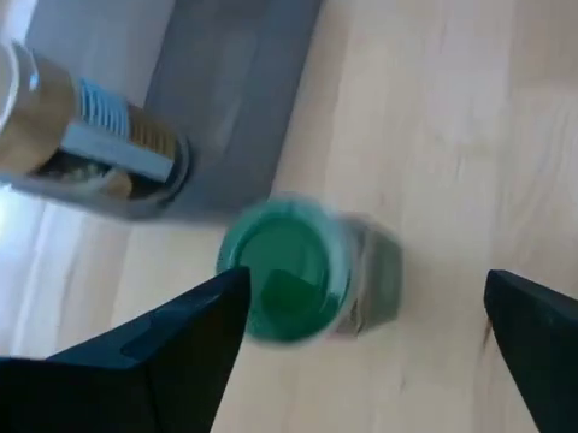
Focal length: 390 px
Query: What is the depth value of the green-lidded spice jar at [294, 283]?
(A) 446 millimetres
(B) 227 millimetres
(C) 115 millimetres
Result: (C)
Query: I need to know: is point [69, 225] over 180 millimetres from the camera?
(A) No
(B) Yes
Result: (B)
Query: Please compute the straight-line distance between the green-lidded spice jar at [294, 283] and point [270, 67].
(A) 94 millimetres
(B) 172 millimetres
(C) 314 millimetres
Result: (B)
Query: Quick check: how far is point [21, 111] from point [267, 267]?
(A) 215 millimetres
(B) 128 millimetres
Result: (B)
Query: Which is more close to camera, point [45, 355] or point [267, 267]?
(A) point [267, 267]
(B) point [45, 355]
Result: (A)
